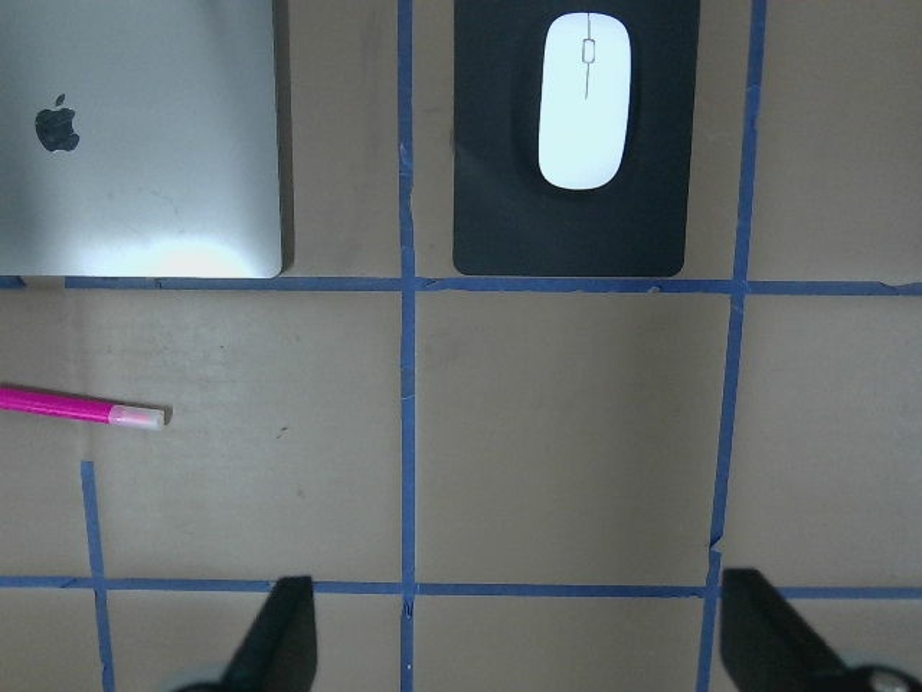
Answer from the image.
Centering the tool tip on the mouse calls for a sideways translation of 0.067 metres right.
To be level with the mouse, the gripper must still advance 0.305 metres.
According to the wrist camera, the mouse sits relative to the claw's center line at 0.187 metres up.
